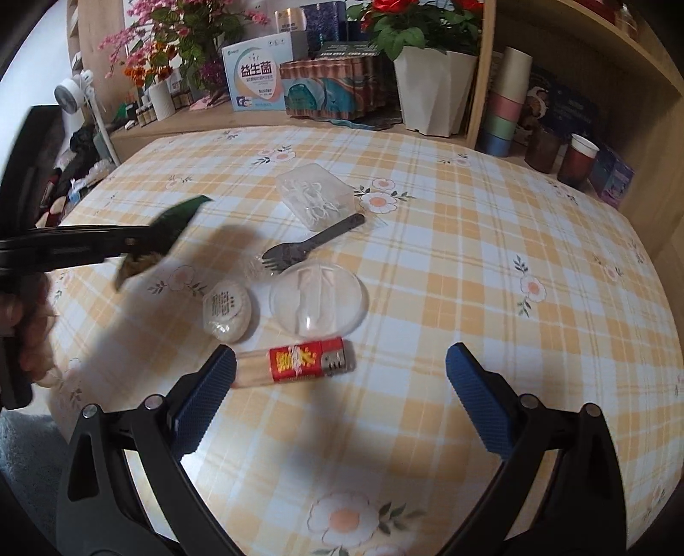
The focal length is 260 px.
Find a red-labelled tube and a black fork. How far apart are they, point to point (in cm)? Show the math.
Red-labelled tube: at (306, 362), depth ≈ 15.3 cm
Black fork: at (299, 248), depth ≈ 22.2 cm
Difference in the image plane ≈ 7.7 cm
Depth difference = 22.2 − 15.3 = 6.9 cm
Distance = √(difference in the image plane² + depth difference²) = √(7.7² + 6.9²) = 10.3 cm
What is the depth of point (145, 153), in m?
0.47
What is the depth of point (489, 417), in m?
0.07
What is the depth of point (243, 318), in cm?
17.3
